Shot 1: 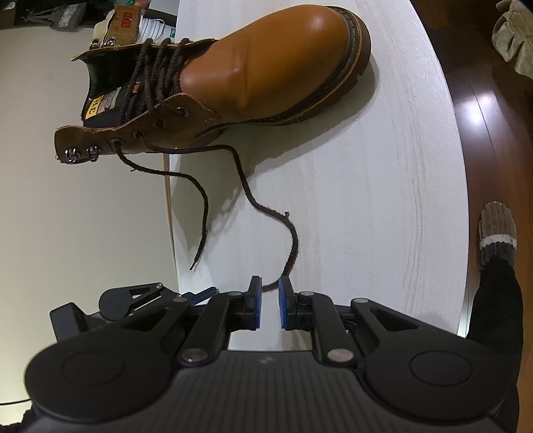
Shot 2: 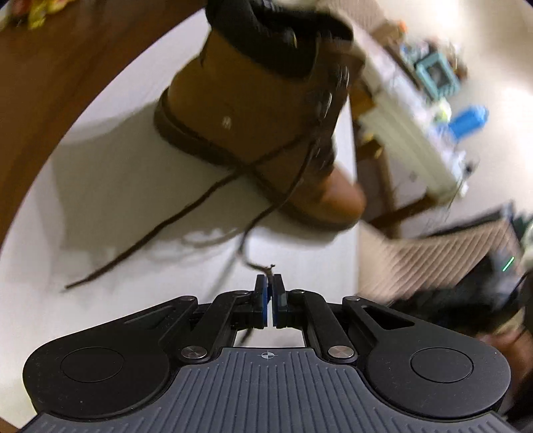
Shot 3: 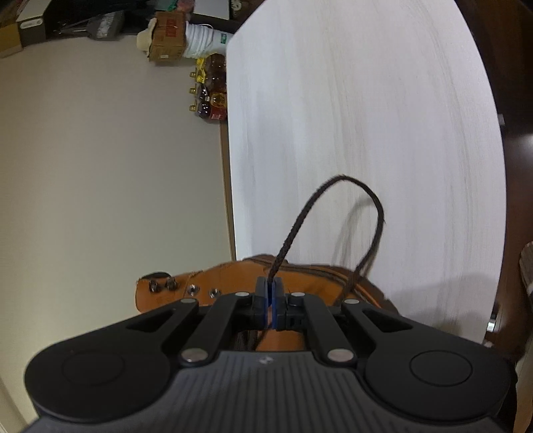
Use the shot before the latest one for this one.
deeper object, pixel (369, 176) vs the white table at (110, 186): pixel (369, 176)
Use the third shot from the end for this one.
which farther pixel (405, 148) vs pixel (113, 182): pixel (113, 182)
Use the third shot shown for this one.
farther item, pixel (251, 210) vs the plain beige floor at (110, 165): the plain beige floor at (110, 165)
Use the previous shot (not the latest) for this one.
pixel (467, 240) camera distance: 72 centimetres
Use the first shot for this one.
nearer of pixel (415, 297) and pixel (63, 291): pixel (415, 297)
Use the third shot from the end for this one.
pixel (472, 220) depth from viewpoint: 54 centimetres
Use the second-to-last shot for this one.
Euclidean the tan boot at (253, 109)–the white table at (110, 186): 13 centimetres
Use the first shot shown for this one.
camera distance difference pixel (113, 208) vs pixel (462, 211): 128 centimetres
